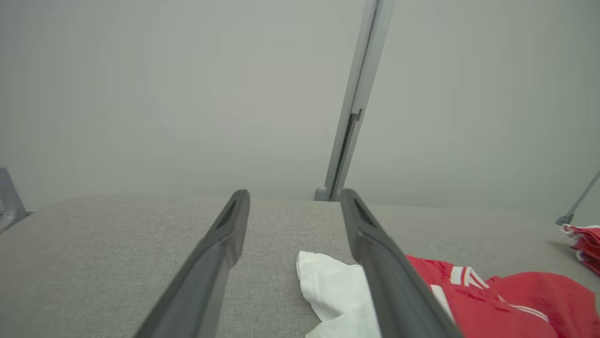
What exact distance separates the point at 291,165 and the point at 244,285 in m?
0.501

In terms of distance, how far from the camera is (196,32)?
53.1cm

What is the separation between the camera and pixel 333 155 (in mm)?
722

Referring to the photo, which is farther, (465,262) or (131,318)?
(465,262)

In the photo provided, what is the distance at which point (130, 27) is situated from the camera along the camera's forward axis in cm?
50.8

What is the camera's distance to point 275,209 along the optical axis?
0.398 m

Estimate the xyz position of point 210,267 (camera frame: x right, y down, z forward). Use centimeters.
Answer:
(-2.7, 2.7, 6.9)

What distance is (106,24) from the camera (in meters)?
0.498

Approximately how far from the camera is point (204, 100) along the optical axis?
60.1 cm

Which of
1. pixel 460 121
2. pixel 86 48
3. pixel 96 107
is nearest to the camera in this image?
pixel 86 48

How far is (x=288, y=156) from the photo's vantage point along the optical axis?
70.4 centimetres

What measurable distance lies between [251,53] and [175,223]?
449 mm

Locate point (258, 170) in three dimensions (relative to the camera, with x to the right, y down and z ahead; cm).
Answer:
(-12.8, -2.9, 71.3)

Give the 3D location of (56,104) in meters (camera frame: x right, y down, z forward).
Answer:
(-0.622, -0.192, 0.555)

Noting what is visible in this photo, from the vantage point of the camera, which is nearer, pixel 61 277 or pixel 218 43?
pixel 61 277

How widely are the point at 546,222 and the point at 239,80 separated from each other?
82.2cm

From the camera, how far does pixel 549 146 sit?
76.7 cm

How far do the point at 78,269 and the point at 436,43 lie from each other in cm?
82.2

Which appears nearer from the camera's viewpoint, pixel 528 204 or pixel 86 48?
pixel 86 48

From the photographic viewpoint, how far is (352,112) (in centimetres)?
66.0

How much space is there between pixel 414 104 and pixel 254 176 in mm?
515

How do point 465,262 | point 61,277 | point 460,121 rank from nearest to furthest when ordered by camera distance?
point 61,277, point 465,262, point 460,121

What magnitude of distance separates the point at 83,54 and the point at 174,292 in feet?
2.421
